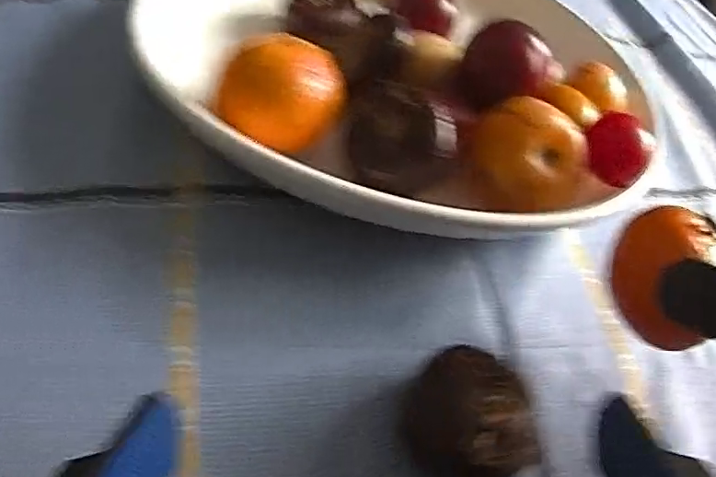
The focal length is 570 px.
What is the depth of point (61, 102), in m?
0.216
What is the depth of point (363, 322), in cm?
18.5
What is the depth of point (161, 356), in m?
0.161
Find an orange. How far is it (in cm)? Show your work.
Pixel: (282, 90)
Edge pixels: (228, 64), (337, 119)
Size in pixels = √((337 − 228)² + (119 − 64)²) = 122 px
Physical size ≈ 4.3 cm
Distance from the camera = focal length × physical size ÷ size in pixels = 570 × 4.3 ÷ 122 = 20.1 cm
